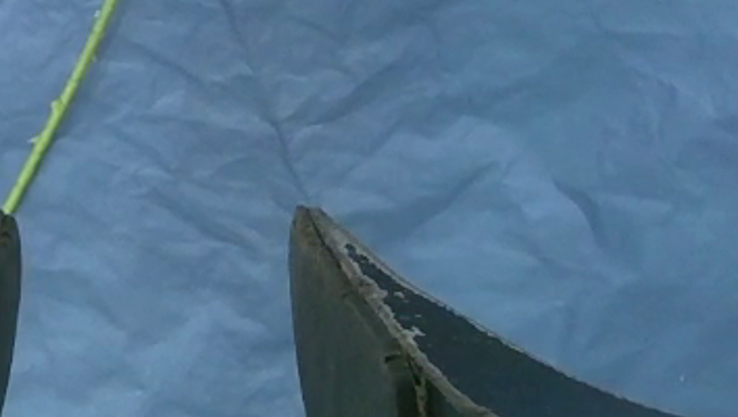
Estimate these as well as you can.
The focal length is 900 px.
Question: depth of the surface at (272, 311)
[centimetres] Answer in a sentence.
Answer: I'd say 35.3 centimeters.

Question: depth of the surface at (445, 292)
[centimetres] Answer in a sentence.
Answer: I'd say 34.2 centimeters.

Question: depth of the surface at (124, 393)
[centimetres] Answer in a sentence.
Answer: I'd say 35.5 centimeters.

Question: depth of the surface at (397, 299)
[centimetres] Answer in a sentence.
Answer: I'd say 10.9 centimeters.

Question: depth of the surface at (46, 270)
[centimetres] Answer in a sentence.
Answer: I'd say 37.1 centimeters.

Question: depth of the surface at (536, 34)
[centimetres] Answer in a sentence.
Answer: I'd say 36.1 centimeters.

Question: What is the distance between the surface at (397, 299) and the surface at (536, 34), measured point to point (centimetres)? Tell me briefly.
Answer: Around 27.0 centimeters.

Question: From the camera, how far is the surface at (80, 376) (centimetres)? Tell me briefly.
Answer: Maybe 35.9 centimeters.

